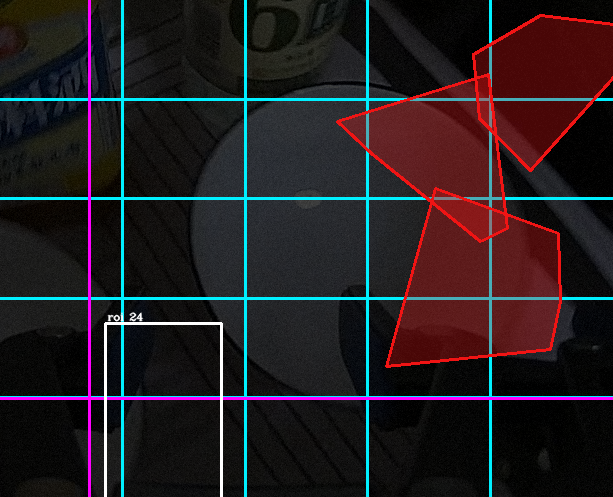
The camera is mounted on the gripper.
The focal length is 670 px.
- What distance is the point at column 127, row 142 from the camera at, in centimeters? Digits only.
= 29.2
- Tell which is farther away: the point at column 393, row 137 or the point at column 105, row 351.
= point at column 393, row 137
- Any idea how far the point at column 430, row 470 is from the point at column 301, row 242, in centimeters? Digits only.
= 19.4
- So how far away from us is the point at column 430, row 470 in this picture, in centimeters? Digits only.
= 7.0
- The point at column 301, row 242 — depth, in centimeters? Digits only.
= 26.1
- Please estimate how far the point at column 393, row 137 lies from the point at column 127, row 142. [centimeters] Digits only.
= 11.7
